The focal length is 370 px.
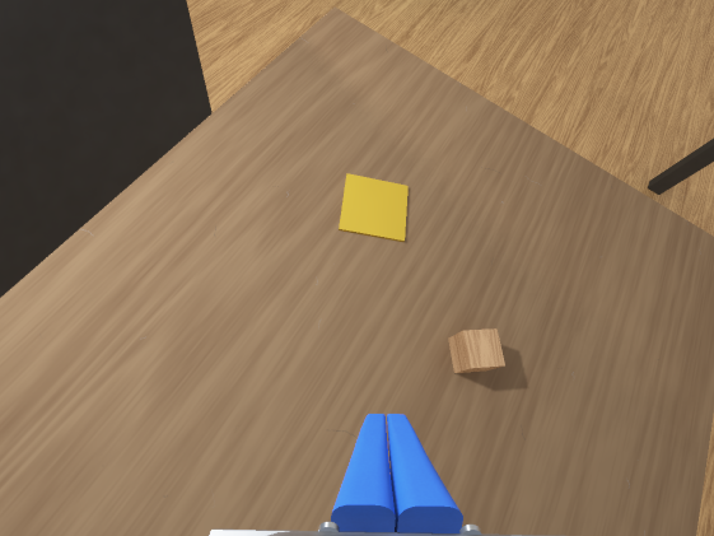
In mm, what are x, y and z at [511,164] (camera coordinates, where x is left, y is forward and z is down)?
(-193, 470, -129)

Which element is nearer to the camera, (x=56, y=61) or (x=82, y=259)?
(x=82, y=259)

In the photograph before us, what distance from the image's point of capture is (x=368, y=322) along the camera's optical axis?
0.357 metres

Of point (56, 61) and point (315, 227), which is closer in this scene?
point (315, 227)

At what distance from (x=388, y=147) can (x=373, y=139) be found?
2.0 cm

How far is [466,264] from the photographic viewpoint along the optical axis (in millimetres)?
402

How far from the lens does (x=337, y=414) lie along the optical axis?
320mm

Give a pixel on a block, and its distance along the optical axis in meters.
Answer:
[476,350], 0.329 meters

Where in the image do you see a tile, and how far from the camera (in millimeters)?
(374, 208), 404 millimeters

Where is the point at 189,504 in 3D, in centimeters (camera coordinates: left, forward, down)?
(12.6, 27.6, 17.8)

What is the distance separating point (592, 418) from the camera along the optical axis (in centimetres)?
36.0

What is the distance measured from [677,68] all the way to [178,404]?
2824mm

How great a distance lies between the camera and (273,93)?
0.444m

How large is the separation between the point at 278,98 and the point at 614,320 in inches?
17.93

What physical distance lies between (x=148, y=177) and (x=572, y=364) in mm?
467

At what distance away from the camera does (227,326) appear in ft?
1.087

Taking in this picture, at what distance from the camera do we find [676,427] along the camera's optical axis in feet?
1.222

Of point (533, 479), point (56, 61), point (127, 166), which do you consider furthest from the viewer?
point (127, 166)

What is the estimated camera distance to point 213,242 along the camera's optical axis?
1.180ft
